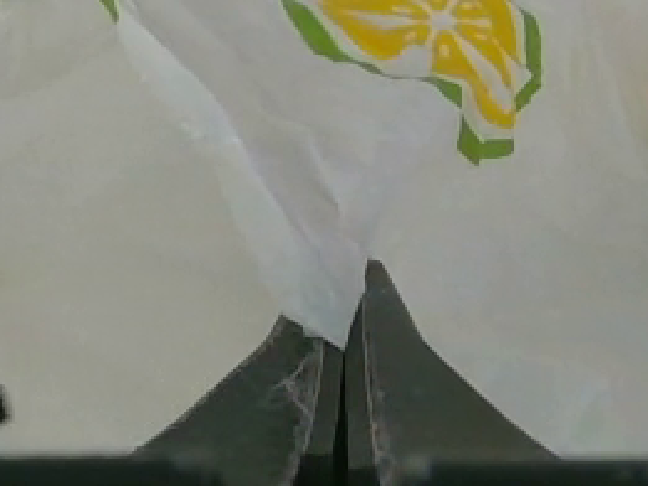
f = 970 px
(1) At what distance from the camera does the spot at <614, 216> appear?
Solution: 344 mm
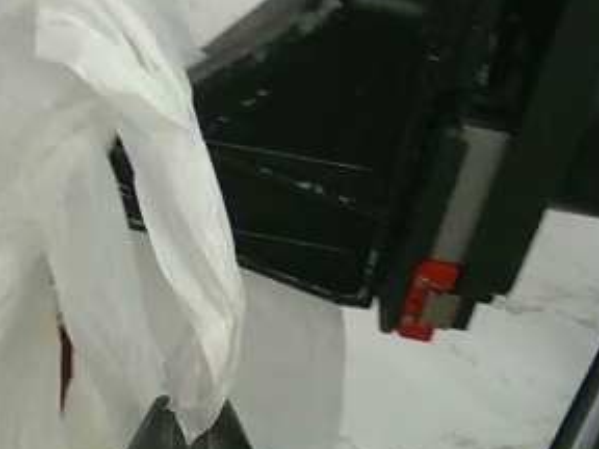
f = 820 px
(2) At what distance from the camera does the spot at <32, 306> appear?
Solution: 186 mm
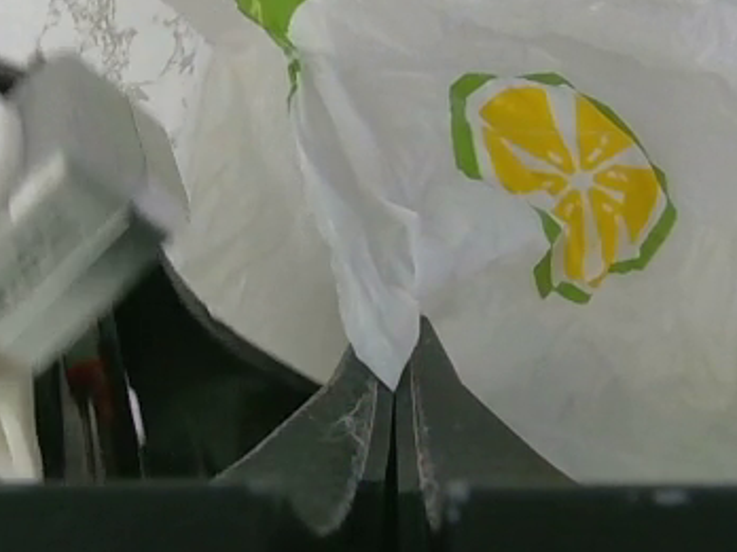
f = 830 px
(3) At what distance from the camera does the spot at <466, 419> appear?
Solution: 96 mm
